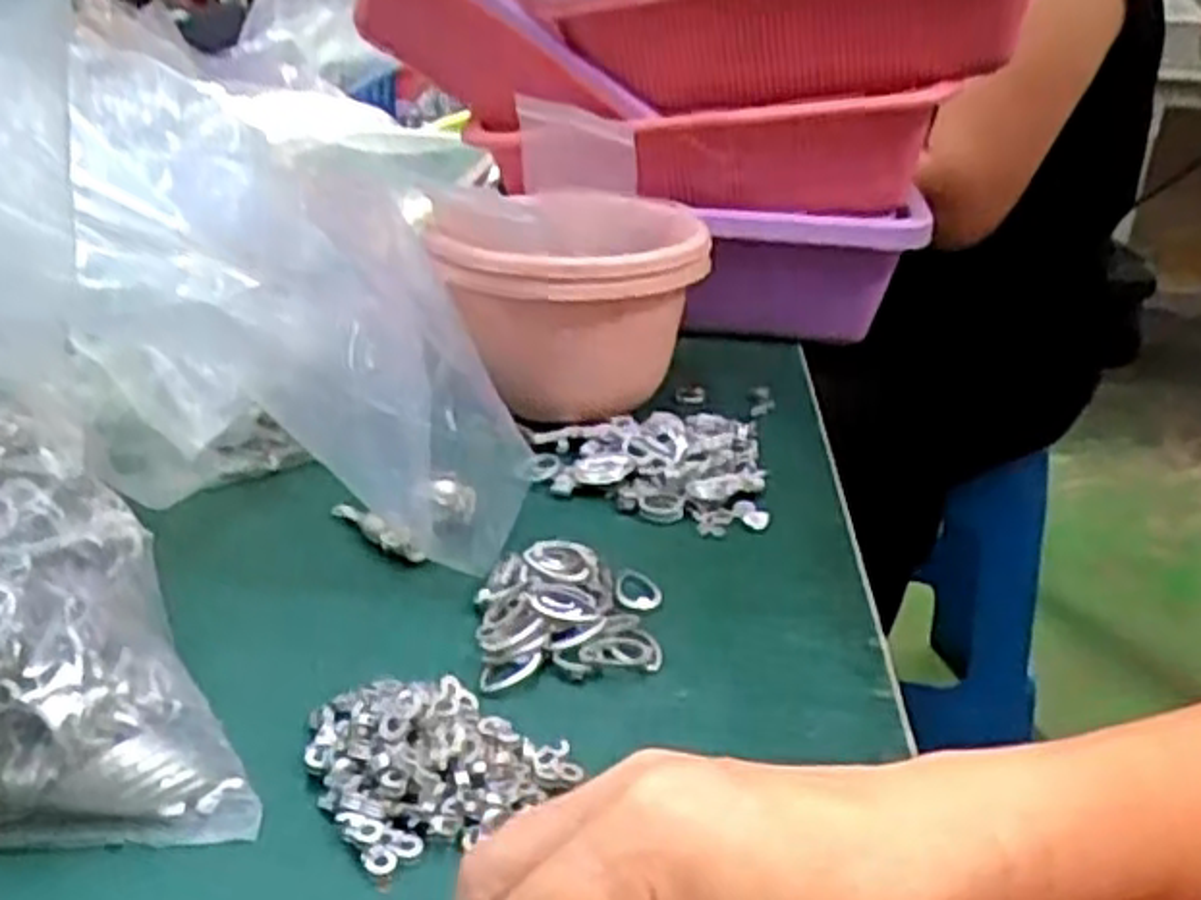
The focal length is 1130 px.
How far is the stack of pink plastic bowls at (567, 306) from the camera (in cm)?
61.9
